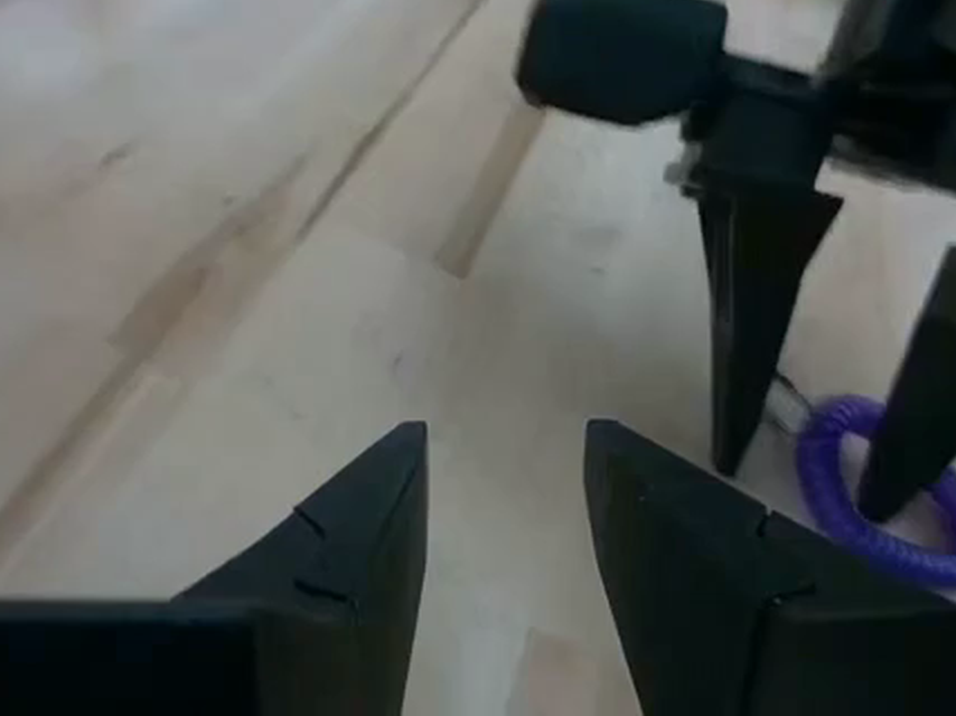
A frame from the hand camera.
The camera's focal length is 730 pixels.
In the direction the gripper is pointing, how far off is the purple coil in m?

0.082

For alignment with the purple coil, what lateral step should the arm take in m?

right: 0.101

